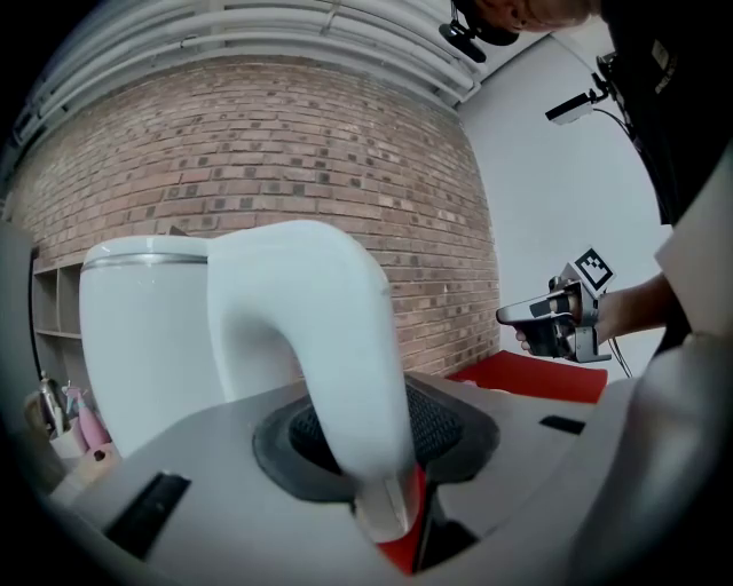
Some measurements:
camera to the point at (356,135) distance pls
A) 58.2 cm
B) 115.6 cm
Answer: A
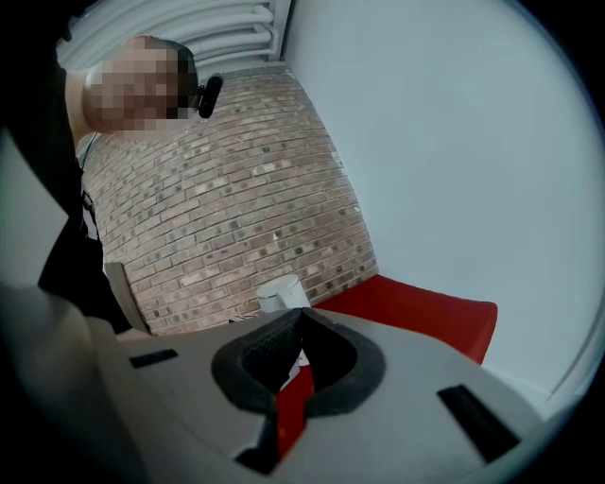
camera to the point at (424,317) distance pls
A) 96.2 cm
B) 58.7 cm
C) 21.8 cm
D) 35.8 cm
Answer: D
